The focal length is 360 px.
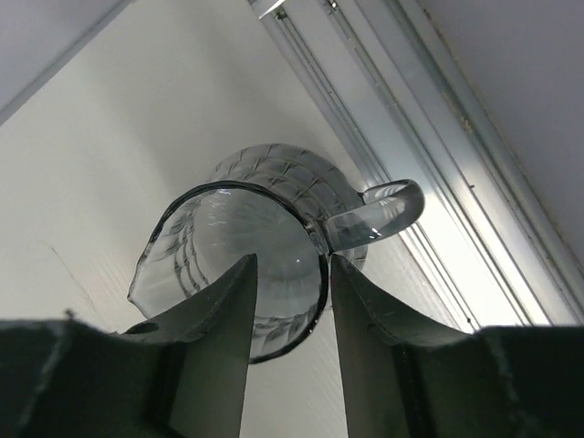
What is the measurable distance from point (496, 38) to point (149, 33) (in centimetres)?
20.8

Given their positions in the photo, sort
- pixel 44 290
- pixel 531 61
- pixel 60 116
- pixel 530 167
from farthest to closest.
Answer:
pixel 44 290
pixel 60 116
pixel 530 167
pixel 531 61

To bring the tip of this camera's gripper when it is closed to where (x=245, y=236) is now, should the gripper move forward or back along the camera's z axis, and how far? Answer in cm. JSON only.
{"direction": "forward", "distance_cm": 7.5}

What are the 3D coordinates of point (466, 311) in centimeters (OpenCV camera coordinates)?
(11.1, 5.9, 23.1)

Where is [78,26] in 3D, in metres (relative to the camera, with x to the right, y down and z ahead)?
(-0.140, -0.125, 0.226)

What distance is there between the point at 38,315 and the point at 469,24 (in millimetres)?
360

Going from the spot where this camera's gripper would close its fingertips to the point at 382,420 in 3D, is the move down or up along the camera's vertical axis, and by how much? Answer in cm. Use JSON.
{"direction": "down", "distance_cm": 2.3}

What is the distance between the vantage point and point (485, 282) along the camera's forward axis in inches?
9.07

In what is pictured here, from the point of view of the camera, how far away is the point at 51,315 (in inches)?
10.95

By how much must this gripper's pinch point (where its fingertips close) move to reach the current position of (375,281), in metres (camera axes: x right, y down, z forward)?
(0.053, 0.022, 0.083)

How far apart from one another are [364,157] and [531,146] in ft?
0.305

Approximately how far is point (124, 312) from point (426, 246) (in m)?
0.222

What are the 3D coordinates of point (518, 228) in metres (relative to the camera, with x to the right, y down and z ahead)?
(0.142, 0.004, 0.225)

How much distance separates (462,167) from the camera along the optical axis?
22.4 cm

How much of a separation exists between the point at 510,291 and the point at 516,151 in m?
0.090

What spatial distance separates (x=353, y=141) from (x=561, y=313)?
17.4cm

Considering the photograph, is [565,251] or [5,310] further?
[5,310]

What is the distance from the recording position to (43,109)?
252 millimetres

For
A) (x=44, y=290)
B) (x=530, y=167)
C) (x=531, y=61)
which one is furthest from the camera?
(x=44, y=290)

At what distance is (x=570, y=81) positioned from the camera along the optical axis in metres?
0.157

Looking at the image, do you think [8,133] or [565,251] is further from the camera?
[8,133]

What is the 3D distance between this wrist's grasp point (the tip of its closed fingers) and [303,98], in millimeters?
119

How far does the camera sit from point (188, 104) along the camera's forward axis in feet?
0.774

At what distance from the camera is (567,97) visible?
163 mm

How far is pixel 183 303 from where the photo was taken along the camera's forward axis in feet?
0.308

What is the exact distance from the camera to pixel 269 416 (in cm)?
25.9
